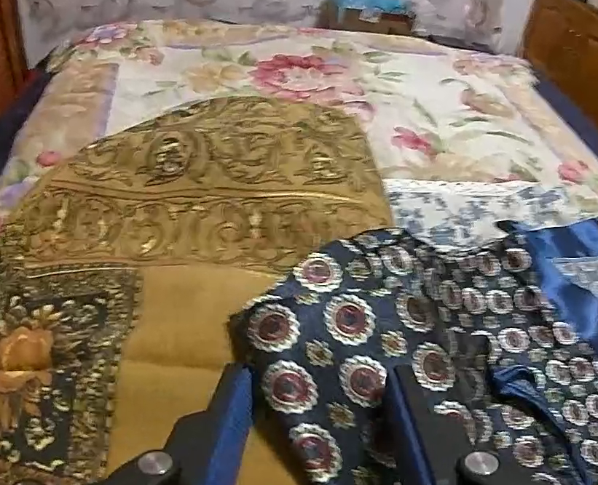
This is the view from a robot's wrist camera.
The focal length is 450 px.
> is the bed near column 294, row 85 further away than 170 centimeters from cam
no
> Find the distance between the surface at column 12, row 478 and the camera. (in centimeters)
Approximately 9.6 centimeters.
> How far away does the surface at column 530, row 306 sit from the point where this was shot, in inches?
Looks like 8.8 inches.
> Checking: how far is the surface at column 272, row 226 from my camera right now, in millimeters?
Approximately 176 millimeters.
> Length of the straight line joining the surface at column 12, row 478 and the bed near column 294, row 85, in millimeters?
Around 968 millimeters, point to point.
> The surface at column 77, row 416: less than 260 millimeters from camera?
yes
